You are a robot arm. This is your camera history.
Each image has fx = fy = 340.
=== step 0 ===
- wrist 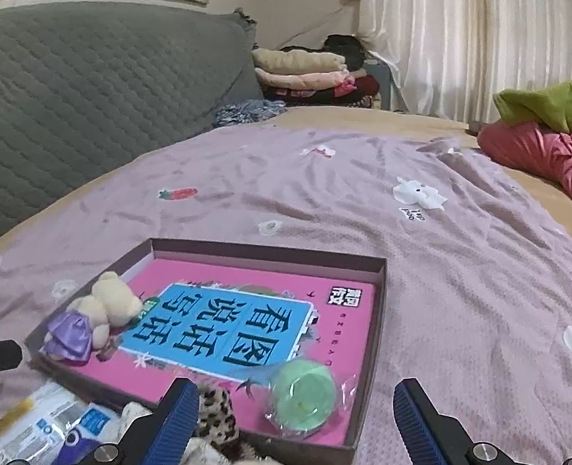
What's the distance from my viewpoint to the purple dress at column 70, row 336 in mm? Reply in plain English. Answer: Roughly 253 mm.
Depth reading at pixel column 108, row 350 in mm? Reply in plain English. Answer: Roughly 273 mm from the viewpoint.
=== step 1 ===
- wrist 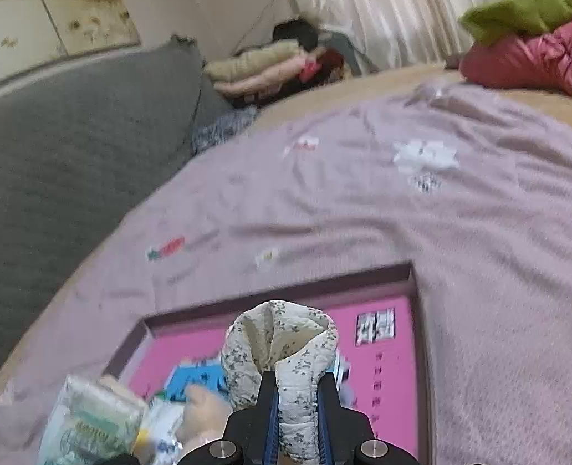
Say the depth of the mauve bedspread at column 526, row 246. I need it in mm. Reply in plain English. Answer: Depth: 239 mm.
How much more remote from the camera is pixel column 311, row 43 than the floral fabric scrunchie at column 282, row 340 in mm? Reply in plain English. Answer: Something like 2039 mm.
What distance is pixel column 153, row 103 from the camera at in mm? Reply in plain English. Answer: 1231 mm from the camera.
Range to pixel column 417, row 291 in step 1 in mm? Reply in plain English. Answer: It's about 230 mm away.
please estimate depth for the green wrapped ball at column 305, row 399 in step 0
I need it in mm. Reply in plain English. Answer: About 184 mm.
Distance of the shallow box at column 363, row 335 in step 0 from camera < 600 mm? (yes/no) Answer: yes
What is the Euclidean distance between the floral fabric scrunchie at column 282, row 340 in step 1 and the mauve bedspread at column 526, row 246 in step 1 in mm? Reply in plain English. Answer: Somewhere around 236 mm.
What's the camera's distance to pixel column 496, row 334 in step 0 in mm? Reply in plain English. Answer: Somewhere near 260 mm.
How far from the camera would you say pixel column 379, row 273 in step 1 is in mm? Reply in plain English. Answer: The camera is 267 mm from pixel column 379, row 273 in step 1.
